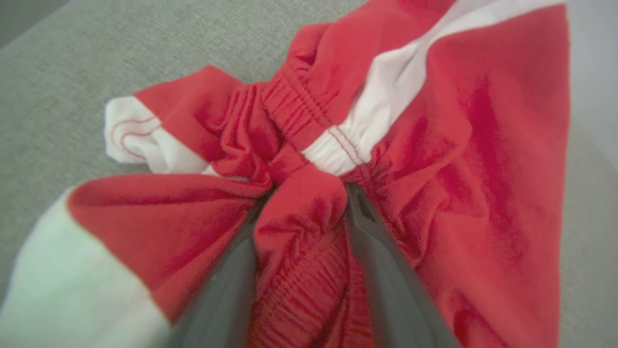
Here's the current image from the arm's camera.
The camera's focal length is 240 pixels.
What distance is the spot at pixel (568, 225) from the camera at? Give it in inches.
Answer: 5.4
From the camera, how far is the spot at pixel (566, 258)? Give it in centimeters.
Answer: 13.1
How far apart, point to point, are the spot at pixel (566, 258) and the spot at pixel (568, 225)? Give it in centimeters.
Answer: 2.0
